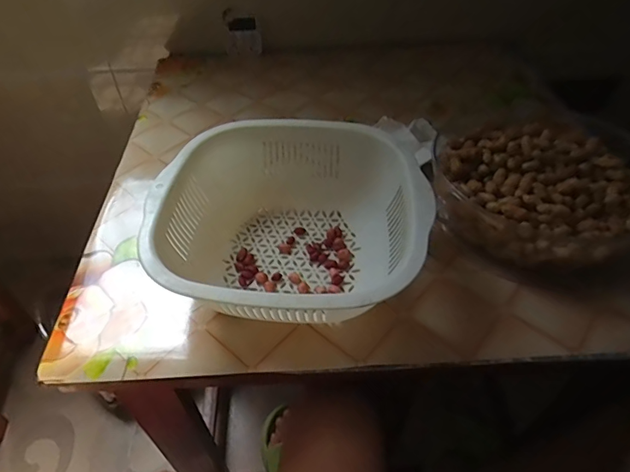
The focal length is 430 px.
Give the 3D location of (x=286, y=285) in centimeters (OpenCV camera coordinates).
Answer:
(-3.3, 5.4, 47.2)

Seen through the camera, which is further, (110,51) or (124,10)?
(110,51)

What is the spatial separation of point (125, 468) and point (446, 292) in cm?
81.7

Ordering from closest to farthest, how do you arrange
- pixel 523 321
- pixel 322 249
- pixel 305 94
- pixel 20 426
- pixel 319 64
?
pixel 523 321, pixel 322 249, pixel 305 94, pixel 319 64, pixel 20 426

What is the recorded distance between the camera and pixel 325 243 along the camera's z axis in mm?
505

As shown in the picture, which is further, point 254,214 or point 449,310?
point 254,214

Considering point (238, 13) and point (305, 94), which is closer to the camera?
point (305, 94)

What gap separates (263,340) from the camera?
17.42 inches

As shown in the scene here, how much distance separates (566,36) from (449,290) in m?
0.612

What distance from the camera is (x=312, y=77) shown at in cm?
82.3

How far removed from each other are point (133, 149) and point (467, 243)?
0.498 metres

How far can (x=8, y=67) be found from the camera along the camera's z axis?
100.4 cm

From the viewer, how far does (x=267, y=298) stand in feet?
1.110

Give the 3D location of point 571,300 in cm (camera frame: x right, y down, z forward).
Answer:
(26.3, 6.5, 45.9)

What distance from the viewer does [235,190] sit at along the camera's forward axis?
52.0 cm

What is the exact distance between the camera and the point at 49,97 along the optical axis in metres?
1.091

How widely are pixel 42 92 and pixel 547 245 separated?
1.203 metres

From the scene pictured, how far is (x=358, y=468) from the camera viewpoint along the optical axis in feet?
1.399

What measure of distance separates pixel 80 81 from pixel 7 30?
18.6 cm

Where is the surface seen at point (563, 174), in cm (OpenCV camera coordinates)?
(29.7, -7.4, 53.0)

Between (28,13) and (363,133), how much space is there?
0.915m

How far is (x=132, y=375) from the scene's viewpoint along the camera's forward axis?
0.403 metres

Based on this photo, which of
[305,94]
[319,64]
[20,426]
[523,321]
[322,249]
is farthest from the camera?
[20,426]
